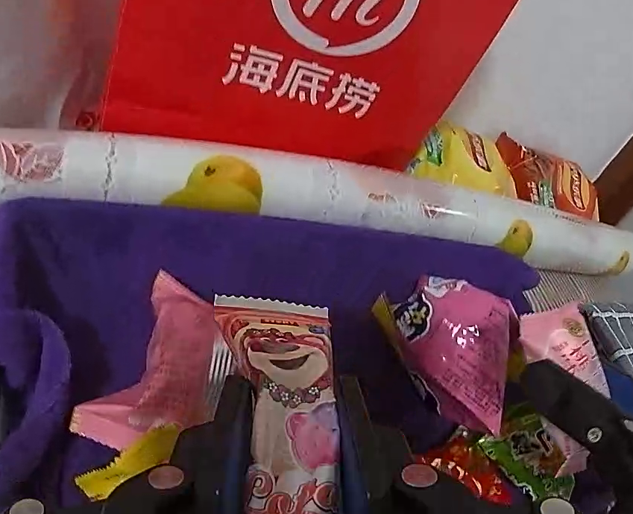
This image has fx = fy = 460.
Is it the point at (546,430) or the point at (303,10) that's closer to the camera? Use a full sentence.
The point at (546,430) and the point at (303,10) differ in depth, and the closer of them is the point at (546,430).
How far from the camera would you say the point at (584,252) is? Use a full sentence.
From where the picture was taken, the point at (584,252) is about 419 millimetres away.
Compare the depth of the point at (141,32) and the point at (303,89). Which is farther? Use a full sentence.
In terms of distance to the camera, between the point at (141,32) and the point at (303,89) the larger belongs to the point at (303,89).
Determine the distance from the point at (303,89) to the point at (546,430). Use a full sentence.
The point at (546,430) lies at a distance from the point at (303,89) of about 232 millimetres.
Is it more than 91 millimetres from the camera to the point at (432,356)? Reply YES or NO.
YES
